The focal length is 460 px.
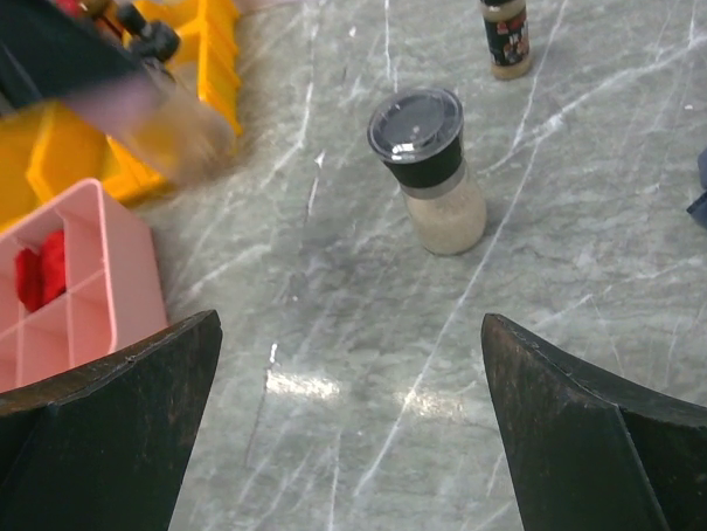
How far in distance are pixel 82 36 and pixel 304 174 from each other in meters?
0.27

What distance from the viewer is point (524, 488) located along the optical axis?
0.11 metres

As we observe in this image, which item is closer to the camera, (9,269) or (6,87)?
(6,87)

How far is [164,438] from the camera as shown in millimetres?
112

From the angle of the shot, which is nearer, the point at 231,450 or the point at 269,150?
the point at 231,450

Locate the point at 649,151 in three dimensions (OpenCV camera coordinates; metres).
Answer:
(0.238, -0.092, 0.362)

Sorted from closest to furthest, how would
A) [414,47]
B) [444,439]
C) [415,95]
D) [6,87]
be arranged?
[6,87]
[415,95]
[444,439]
[414,47]

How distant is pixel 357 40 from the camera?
0.56 metres

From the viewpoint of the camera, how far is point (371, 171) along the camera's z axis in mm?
460

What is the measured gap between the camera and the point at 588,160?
14.86 inches

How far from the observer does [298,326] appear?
0.41 meters

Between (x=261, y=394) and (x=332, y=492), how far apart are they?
103mm

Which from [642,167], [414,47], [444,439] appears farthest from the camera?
[414,47]

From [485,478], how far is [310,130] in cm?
39.1

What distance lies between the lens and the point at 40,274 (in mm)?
485

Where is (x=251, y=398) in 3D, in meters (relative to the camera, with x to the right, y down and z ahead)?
(-0.088, 0.114, 0.397)

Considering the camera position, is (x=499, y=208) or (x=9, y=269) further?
(x=9, y=269)

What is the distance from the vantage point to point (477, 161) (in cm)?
41.8

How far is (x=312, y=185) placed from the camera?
1.580ft

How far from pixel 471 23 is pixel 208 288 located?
402 mm

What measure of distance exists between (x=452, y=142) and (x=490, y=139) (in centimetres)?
16.6

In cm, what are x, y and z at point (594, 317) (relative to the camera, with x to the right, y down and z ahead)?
(17.2, 3.7, 32.2)

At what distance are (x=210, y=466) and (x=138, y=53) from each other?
0.44 meters
